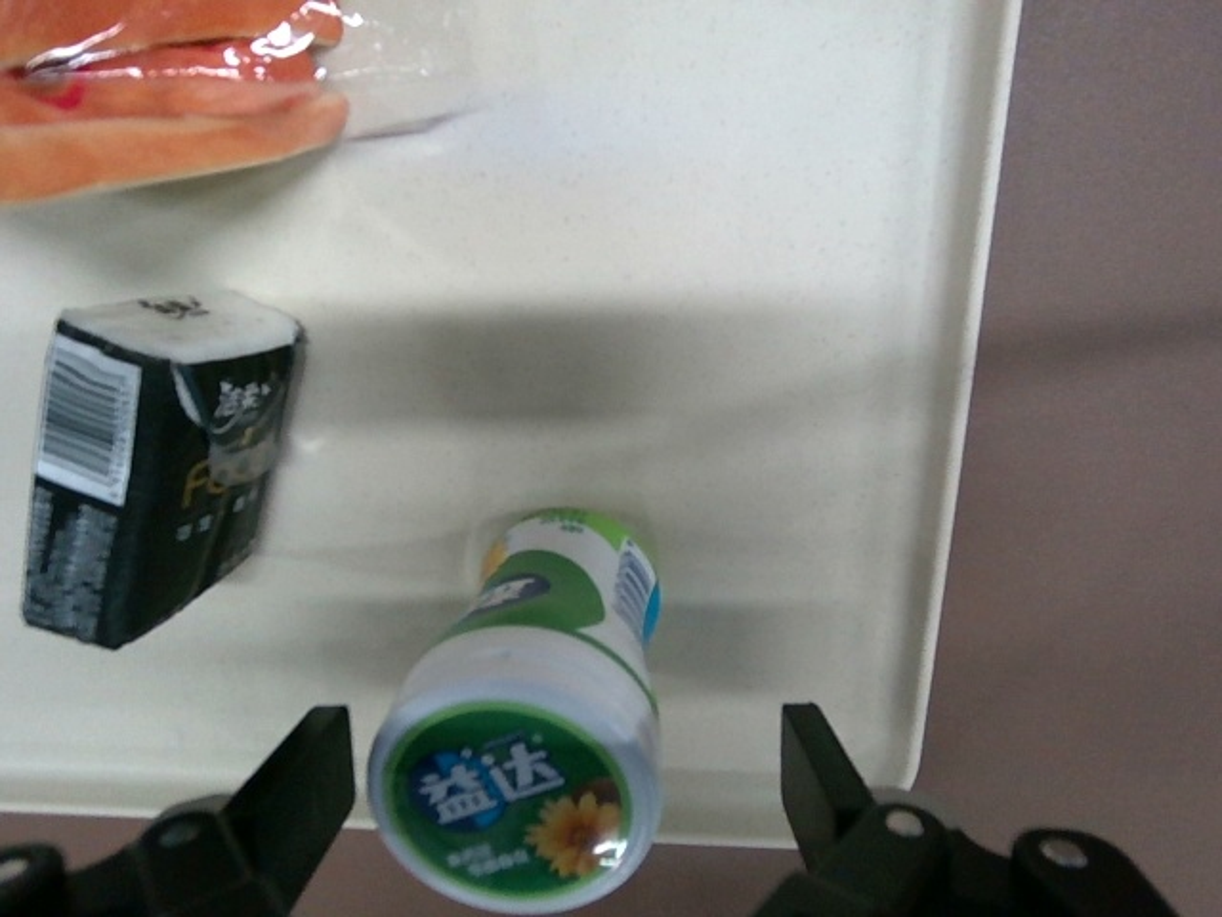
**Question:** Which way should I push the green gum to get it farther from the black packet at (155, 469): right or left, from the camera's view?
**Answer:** Right

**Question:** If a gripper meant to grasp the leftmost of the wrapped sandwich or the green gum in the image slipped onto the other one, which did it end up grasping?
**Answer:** The green gum

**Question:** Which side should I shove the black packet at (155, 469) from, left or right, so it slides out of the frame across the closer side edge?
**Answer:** Right

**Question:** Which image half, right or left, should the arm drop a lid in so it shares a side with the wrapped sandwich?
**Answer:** Left

